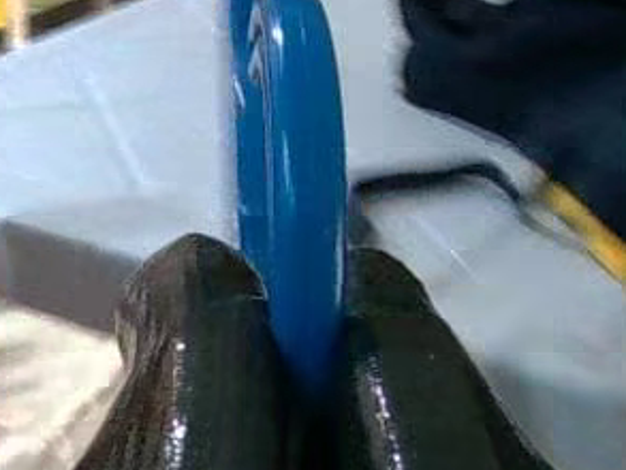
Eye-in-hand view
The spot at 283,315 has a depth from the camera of 8 cm.
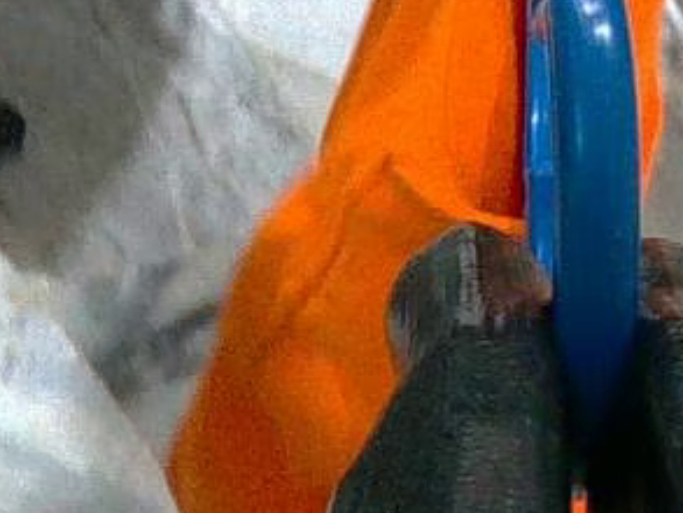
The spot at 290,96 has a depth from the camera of 98 cm.
